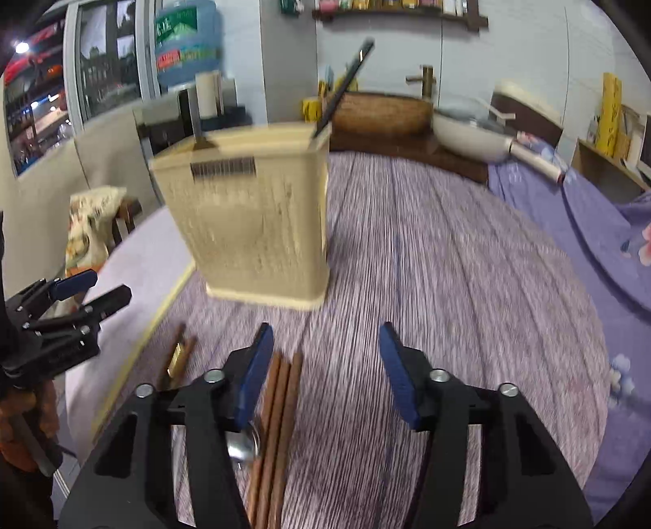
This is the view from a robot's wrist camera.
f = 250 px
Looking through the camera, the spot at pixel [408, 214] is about 0.369 meters away.
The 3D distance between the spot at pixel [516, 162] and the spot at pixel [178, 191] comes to 0.772 meters.
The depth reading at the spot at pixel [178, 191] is 0.167 meters.
